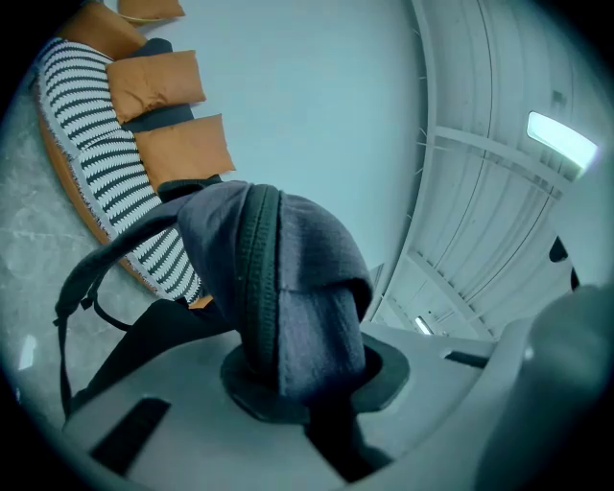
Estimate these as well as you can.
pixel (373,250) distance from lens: 2.2 m
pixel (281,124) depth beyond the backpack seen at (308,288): 0.8 m
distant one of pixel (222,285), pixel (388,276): pixel (388,276)
